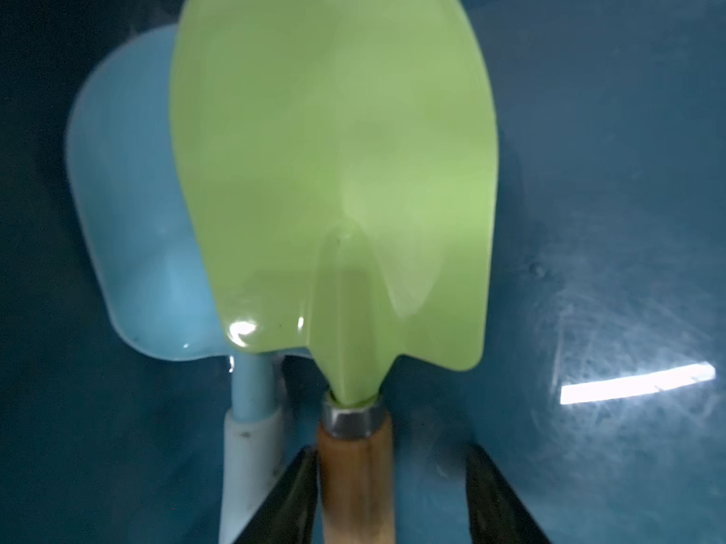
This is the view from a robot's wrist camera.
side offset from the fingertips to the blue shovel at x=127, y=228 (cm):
7 left
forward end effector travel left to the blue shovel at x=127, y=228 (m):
0.01
